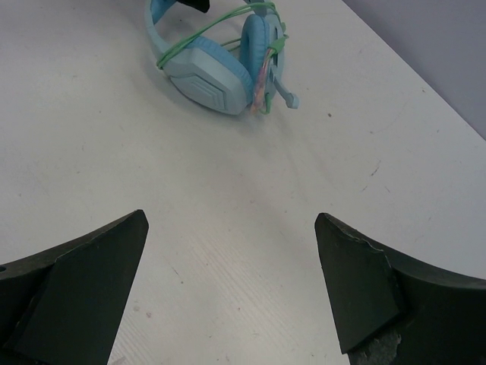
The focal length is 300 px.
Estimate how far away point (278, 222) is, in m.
0.389
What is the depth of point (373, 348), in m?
0.086
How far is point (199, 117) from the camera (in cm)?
42.1
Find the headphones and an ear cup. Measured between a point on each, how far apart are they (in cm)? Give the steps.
Headphones: pixel (220, 81), depth ≈ 35.2 cm
Ear cup: pixel (255, 34), depth ≈ 37.6 cm
Gap across the image ≈ 8.1 cm
Depth gap = 37.6 − 35.2 = 2.4 cm
Distance = √(gap across the image² + depth gap²) = √(8.1² + 2.4²) = 8.4 cm
